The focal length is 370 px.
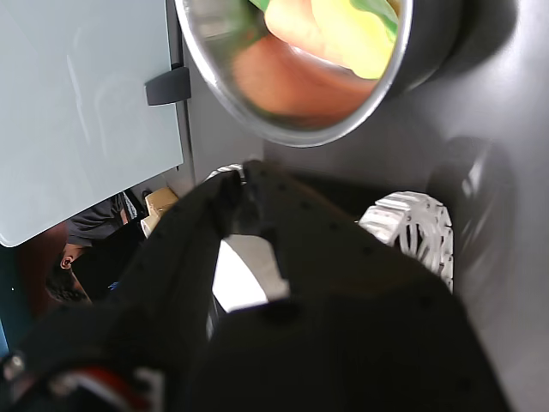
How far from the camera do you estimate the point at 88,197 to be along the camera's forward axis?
0.549 metres

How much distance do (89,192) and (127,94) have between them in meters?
0.170

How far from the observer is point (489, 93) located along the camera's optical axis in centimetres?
20.1

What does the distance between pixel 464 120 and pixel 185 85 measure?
413 mm

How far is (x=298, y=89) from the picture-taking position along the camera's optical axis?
286 millimetres

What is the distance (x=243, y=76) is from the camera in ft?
0.937

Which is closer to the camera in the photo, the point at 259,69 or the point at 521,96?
the point at 521,96

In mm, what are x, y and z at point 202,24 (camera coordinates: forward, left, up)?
(275, 52, 154)

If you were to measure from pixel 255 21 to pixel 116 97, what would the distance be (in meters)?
0.289

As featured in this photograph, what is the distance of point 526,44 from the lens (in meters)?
0.158

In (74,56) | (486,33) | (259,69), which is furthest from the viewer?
(74,56)

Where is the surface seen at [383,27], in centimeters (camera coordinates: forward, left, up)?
(16.3, -6.1, 9.3)

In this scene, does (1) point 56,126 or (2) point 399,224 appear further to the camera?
(1) point 56,126

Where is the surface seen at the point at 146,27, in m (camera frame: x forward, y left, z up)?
(0.456, 0.172, 0.260)

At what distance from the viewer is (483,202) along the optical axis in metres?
0.238

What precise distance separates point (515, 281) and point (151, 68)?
529mm

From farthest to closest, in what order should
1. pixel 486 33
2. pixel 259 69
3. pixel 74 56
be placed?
pixel 74 56, pixel 259 69, pixel 486 33

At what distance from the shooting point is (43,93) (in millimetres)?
415

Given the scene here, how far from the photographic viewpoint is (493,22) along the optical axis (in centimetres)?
17.1

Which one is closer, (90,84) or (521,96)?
(521,96)

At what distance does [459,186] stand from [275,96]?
0.159m

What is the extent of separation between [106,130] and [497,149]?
0.506 metres

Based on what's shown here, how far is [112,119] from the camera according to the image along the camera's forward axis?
50.7 centimetres
